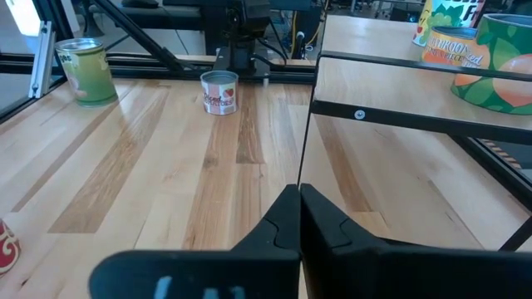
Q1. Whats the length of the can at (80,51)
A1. 11.8 cm

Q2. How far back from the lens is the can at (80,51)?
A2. 42.0 cm

